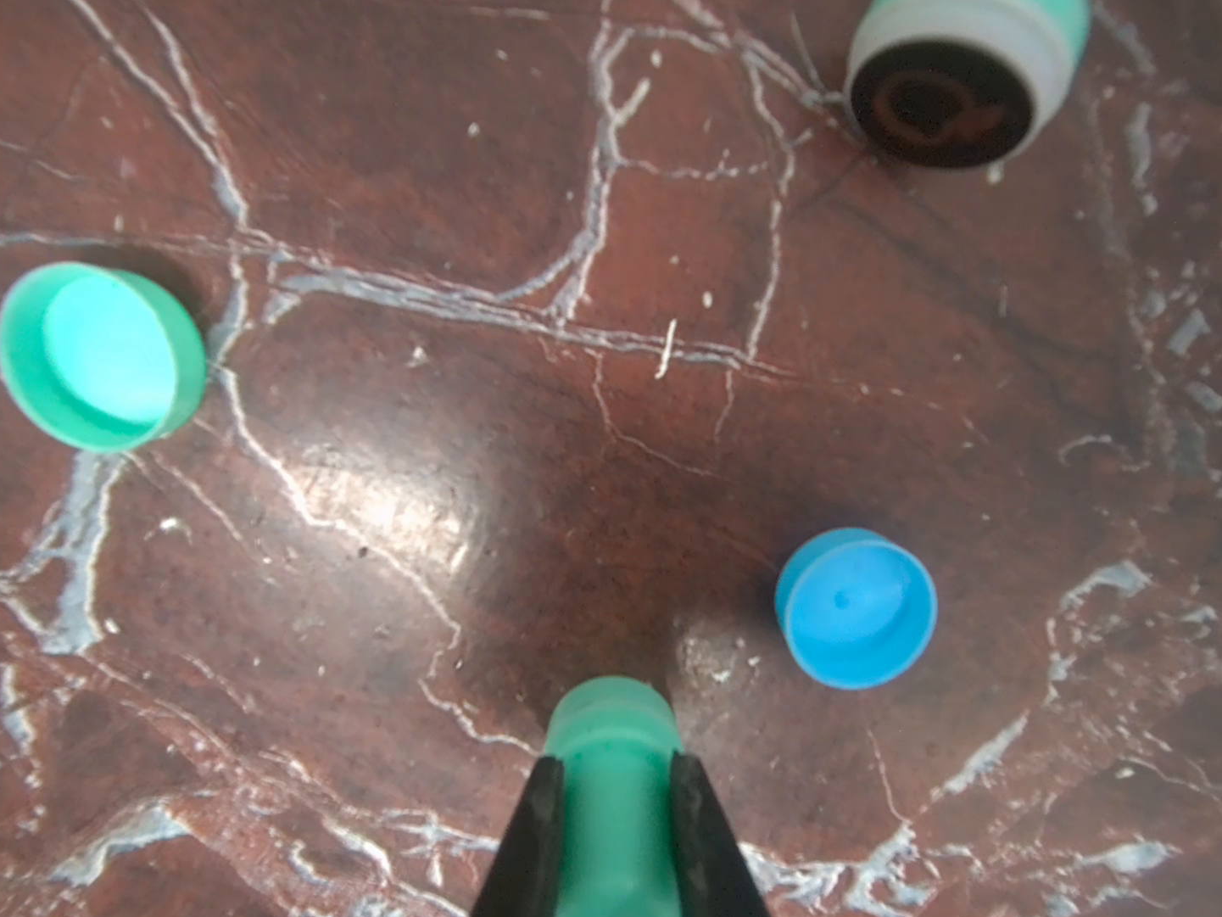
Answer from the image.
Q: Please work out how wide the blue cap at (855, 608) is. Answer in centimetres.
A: About 2.8 cm.
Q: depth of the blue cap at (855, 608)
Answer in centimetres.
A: About 10.7 cm.
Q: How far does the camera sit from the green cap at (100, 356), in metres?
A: 0.092 m.
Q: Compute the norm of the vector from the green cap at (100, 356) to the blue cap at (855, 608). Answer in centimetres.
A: About 13.6 cm.
